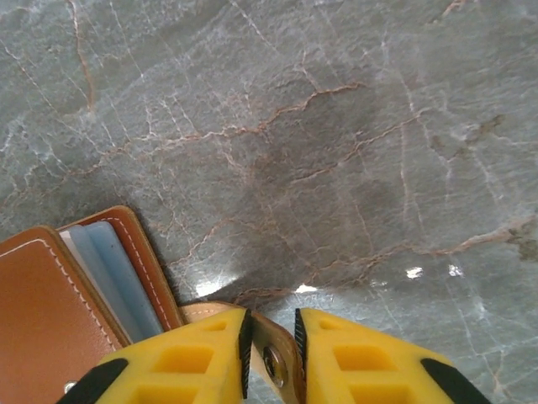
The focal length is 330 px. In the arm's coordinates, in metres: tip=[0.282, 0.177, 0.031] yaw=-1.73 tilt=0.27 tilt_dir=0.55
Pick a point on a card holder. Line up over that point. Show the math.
Card holder: pixel (42, 312)
Spot straight below the gripper: (273, 323)
Offset right in the picture ≈ -0.065 m
Offset up in the picture ≈ 0.003 m
Picture right, in the arm's axes = (cos(yaw), sin(yaw)) = (cos(-1.73), sin(-1.73)) = (-0.159, -0.987)
Picture up, in the arm's axes = (-sin(yaw), cos(yaw)) = (0.987, -0.159)
Move = offset right × picture right + offset up × picture up = -0.065 × (-0.159, -0.987) + 0.003 × (0.987, -0.159) = (0.013, 0.064) m
New position = tip + move = (0.282, 0.177) + (0.013, 0.064) = (0.295, 0.241) m
Length of the move = √(0.013² + 0.064²) = 0.065 m
Lined up already (within 0.02 m)? 0.065 ≥ 0.02, so no
